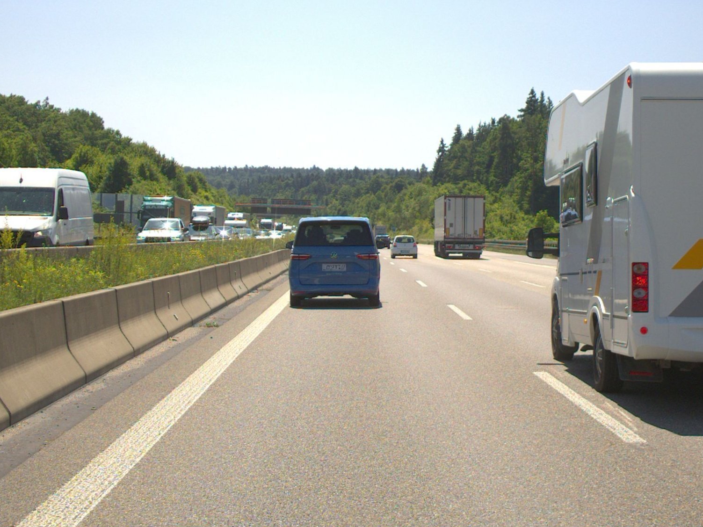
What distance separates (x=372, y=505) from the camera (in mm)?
8852

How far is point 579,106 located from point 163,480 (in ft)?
29.9

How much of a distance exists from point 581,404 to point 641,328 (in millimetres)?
939

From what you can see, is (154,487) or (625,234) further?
(625,234)

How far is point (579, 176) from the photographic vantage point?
17639 mm

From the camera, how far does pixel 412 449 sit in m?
11.1

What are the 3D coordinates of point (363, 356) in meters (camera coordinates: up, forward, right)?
(-1.09, 19.01, 0.14)

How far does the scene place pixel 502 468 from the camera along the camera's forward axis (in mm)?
10327

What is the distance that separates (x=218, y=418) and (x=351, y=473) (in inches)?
124

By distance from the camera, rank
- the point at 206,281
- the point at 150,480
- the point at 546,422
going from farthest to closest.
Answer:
the point at 206,281 > the point at 546,422 > the point at 150,480

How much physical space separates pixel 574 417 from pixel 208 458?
367cm

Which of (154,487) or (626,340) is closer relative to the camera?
(154,487)

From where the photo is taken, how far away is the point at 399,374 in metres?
16.8

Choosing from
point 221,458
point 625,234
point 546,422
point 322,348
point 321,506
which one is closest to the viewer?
point 321,506

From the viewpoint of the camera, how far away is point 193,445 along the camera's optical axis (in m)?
11.3

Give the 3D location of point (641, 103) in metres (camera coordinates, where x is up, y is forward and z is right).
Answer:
(1.35, 13.60, 2.47)

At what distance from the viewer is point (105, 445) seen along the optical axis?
11.4 meters

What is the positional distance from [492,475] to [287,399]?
4.64 meters

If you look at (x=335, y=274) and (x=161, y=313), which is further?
(x=335, y=274)

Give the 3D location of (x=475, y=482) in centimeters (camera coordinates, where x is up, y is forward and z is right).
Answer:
(-131, 964, 75)

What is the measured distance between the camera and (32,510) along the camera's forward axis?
8.70m

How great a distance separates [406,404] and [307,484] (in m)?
4.43

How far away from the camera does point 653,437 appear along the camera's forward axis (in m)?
11.8
